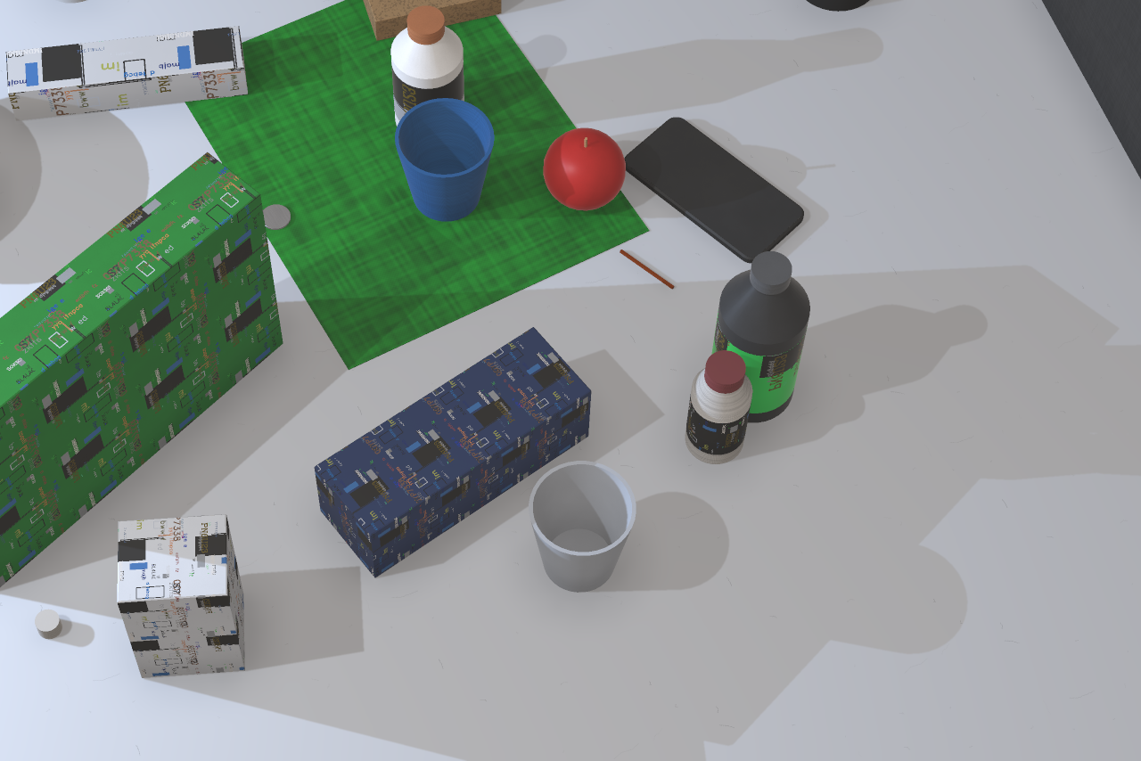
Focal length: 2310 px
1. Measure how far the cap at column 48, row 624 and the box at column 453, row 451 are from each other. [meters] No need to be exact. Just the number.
0.3
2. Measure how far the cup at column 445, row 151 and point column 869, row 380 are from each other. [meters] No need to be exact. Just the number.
0.4
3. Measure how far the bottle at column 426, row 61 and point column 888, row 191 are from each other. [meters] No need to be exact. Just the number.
0.4
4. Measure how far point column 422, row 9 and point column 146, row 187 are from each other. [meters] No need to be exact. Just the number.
0.3
